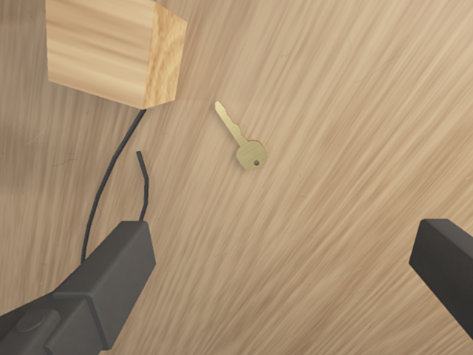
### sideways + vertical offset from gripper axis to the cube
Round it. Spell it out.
left: seven centimetres, up: seven centimetres

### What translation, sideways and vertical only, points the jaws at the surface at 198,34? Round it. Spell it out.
left: four centimetres, up: eight centimetres

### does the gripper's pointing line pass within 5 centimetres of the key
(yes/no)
yes

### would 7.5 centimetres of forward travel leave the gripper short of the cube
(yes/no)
no

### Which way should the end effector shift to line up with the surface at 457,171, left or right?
right

